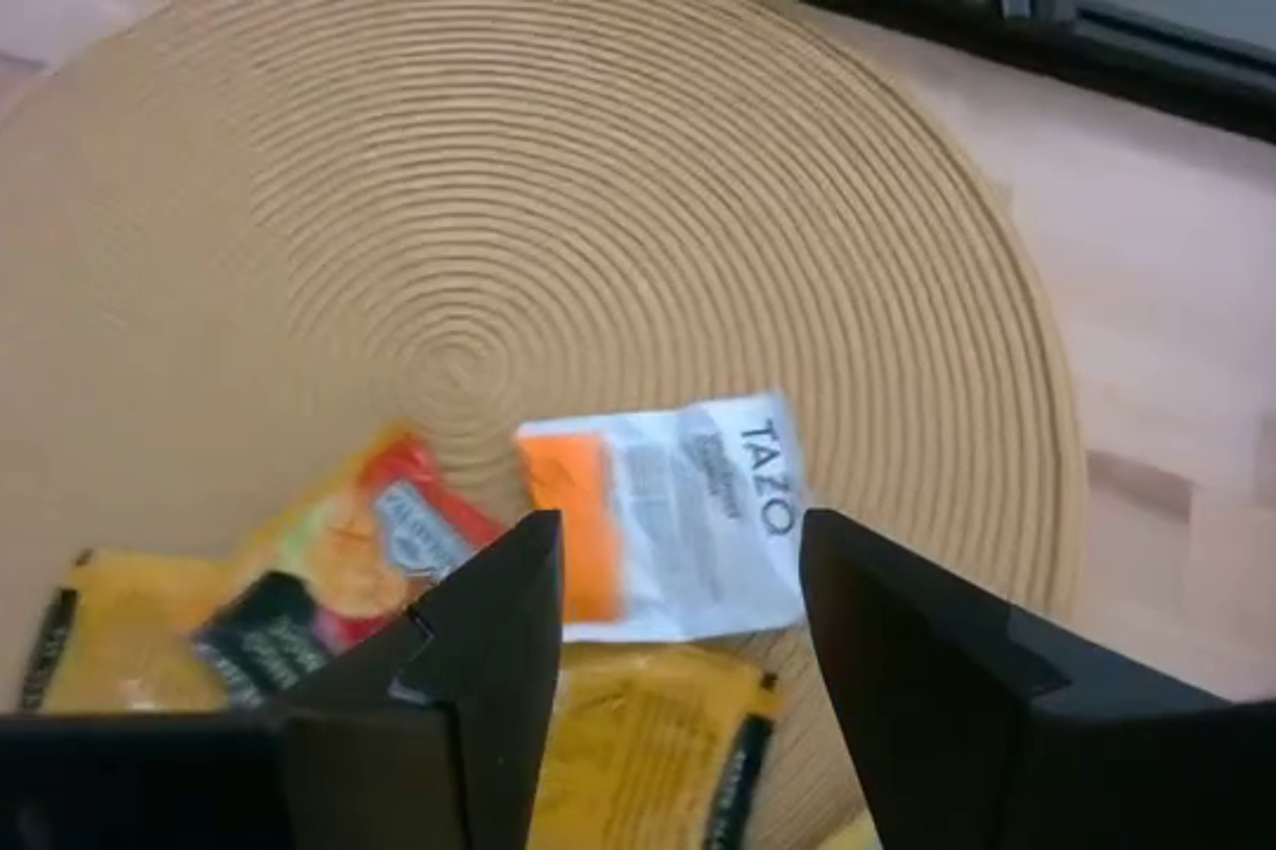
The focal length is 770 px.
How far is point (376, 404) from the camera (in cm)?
22.8
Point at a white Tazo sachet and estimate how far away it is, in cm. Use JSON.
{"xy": [672, 485], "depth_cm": 22.0}
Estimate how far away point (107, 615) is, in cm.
19.7
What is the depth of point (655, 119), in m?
0.269
